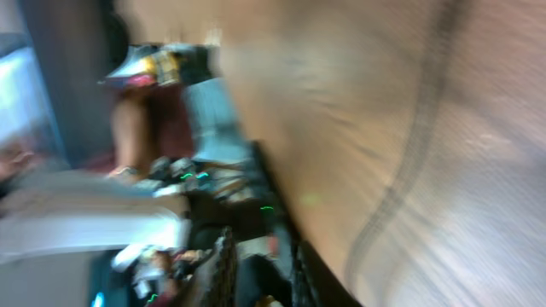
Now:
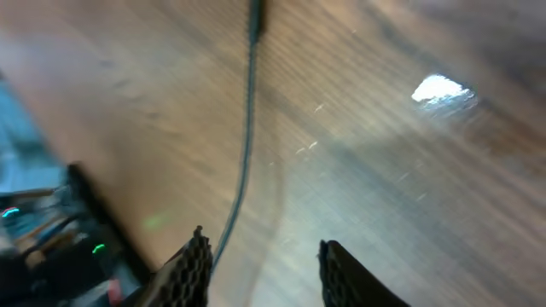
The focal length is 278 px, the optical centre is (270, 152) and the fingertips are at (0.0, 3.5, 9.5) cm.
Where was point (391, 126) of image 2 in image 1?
out of view
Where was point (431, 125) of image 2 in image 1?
out of view
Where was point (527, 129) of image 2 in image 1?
out of view
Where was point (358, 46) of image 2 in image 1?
out of view
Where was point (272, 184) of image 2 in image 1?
[442, 180]
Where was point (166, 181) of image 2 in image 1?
[330, 162]
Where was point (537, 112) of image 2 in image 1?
out of view
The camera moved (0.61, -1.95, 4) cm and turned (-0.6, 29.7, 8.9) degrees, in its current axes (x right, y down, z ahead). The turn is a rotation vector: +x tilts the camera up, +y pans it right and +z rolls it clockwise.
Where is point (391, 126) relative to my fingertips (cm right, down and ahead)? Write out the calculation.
Same point in image 1: out of view, so can't triangulate
Estimated depth ≈ 14.1 cm
Right of the camera = (x - centre x) × depth / focal length = (391 - 270) × 14.1 / 278 = 6.1 cm
Down from the camera = (y - centre y) × depth / focal length = (126 - 152) × 14.1 / 278 = -1.3 cm
Offset = (right, down, depth) - fingertips = (6.1, -1.3, 14.1) - (0.0, 3.5, 9.5) = (6.1, -4.8, 4.6) cm
Between the fingers? no
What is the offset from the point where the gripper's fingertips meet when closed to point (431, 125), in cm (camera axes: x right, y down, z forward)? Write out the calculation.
Same point in image 1: out of view, so can't triangulate
Estimated depth ≈ 13.1 cm
Right of the camera = (x - centre x) × depth / focal length = (431 - 270) × 13.1 / 278 = 7.6 cm
Down from the camera = (y - centre y) × depth / focal length = (125 - 152) × 13.1 / 278 = -1.3 cm
Offset = (right, down, depth) - fingertips = (7.6, -1.3, 13.1) - (0.0, 3.5, 9.5) = (7.6, -4.8, 3.6) cm
Between the fingers? no
